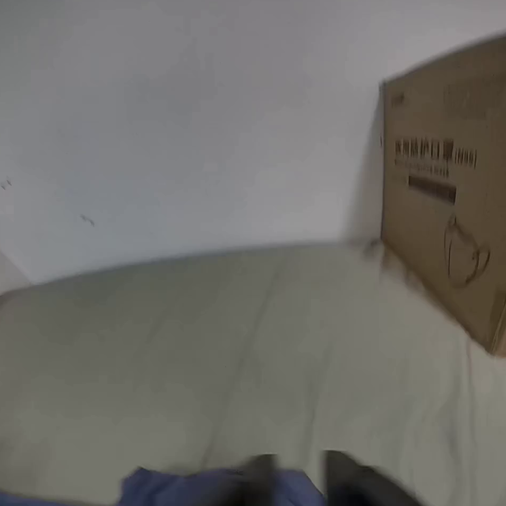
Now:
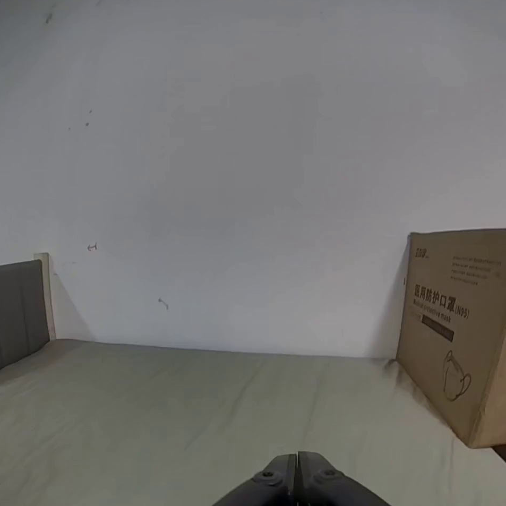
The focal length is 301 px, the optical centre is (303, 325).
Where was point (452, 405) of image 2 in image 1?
[461, 293]
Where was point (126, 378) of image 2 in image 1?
[48, 319]
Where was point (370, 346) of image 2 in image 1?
[345, 227]
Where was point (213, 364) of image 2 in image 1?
[148, 277]
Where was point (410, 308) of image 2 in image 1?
[392, 172]
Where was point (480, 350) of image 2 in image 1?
[502, 208]
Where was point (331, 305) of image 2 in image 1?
[288, 179]
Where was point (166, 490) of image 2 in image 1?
[55, 470]
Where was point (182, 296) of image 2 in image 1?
[108, 206]
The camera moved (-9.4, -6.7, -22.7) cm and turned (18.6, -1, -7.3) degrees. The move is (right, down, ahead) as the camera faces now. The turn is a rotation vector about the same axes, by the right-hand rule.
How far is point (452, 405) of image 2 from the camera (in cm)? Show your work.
Match in image 1: (461, 293)
Lens distortion: too large to triangulate
Depth ~ 70.5 cm
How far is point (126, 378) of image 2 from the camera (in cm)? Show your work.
Match in image 1: (48, 319)
Lens distortion: too large to triangulate
Depth ~ 79.6 cm
